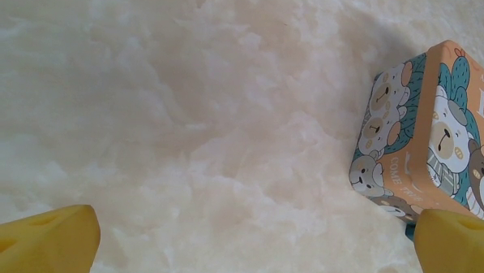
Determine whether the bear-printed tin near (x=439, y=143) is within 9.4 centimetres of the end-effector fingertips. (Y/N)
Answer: N
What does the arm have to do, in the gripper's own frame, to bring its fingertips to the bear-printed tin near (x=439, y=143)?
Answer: 12.1 centimetres to the right, 4.2 centimetres down, 11.0 centimetres forward
